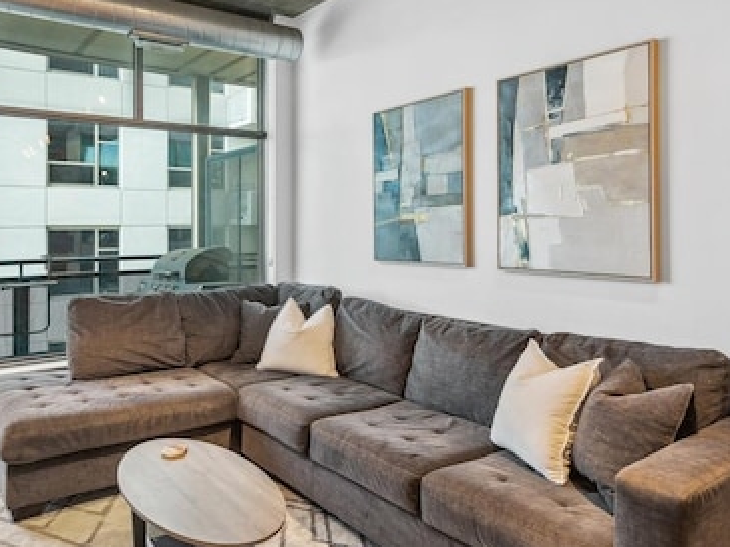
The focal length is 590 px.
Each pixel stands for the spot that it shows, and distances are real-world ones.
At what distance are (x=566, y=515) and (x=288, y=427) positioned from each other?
4.32 feet

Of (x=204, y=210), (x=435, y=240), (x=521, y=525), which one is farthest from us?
(x=204, y=210)

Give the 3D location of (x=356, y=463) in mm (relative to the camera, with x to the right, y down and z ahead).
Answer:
(-54, 778, 2574)

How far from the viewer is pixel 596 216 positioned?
283 cm

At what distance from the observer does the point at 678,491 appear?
176 centimetres

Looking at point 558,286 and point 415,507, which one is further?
point 558,286

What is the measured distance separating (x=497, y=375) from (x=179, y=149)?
2883mm

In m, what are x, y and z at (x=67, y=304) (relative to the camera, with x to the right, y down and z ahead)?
(-1.94, 0.21, 3.63)

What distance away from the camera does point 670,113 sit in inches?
102

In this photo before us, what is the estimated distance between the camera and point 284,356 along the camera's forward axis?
141 inches

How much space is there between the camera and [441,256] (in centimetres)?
357

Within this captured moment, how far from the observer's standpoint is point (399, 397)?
3289 mm

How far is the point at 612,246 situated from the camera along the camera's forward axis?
110 inches

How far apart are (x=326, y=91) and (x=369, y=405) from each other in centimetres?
241

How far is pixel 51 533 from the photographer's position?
2.57 metres

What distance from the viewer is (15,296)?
371cm

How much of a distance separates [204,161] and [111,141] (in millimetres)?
761

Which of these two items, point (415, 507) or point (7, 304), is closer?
point (415, 507)

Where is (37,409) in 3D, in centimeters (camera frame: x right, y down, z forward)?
(-158, 66, 271)

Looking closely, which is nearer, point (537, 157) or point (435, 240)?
point (537, 157)

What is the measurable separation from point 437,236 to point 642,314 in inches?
46.0

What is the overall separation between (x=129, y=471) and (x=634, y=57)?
8.70ft

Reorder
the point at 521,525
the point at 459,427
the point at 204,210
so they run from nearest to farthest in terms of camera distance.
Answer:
the point at 521,525, the point at 459,427, the point at 204,210
